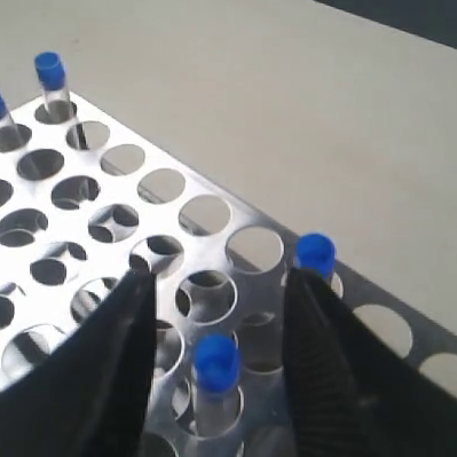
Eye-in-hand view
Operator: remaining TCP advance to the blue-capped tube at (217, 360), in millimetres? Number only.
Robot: 11
